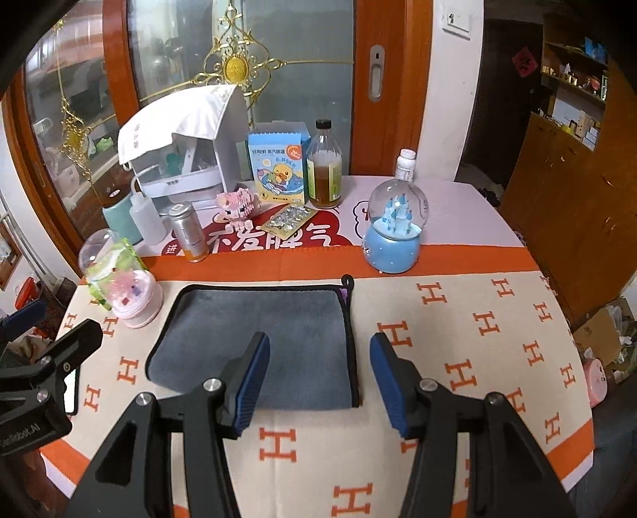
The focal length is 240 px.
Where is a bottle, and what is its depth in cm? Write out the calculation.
Pixel: (325, 167)
Edge pixels: (306, 163), (342, 162)
Size in the image = sqrt((342 - 306)^2 + (163 - 162)^2) = 36 px
True size ≈ 7.2 cm
Depth = focal length * true size / size in the image = 240 * 7.2 / 36 = 48.0 cm
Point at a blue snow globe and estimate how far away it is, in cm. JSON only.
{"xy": [393, 227], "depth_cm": 36.6}
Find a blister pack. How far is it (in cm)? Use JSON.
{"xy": [288, 217], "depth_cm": 51.0}
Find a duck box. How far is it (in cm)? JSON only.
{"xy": [276, 165], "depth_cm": 48.6}
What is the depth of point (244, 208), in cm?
46.9
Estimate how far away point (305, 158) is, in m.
0.473
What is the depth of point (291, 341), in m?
0.325
